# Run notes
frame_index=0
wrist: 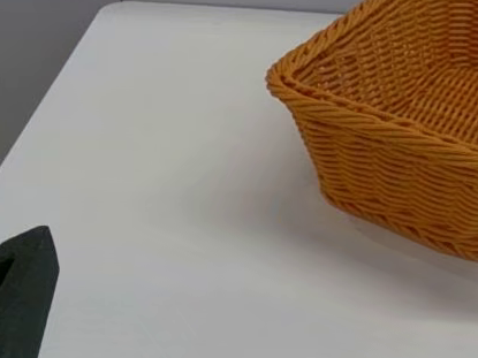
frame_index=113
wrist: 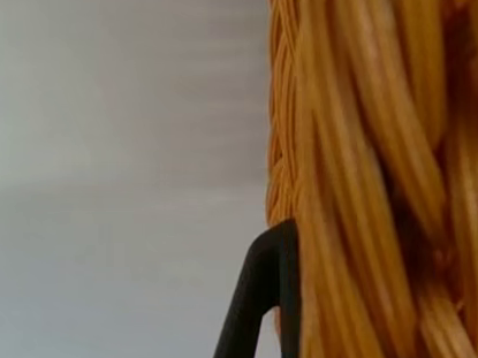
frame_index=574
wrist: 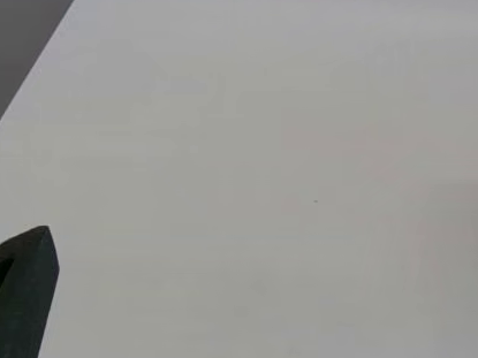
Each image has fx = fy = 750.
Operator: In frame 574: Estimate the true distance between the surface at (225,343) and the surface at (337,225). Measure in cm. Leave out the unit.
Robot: 11.5
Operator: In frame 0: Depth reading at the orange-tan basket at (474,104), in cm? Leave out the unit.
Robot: 59.1
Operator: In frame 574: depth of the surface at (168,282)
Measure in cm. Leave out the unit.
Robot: 39.8
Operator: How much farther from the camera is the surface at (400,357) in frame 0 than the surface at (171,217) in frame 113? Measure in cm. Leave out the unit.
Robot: 19.3
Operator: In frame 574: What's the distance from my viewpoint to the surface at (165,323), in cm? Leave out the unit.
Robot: 37.4
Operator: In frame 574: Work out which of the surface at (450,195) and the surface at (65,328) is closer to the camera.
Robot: surface at (65,328)
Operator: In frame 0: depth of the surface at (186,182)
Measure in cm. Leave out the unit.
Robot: 50.5
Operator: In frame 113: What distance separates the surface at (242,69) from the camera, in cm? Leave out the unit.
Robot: 17.1
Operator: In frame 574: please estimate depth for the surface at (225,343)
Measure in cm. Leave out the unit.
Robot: 36.4
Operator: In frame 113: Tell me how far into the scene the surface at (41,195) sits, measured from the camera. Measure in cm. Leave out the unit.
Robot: 16.9
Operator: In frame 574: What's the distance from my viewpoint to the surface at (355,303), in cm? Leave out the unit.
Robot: 38.9
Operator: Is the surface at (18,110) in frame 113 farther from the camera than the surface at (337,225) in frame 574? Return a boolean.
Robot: false
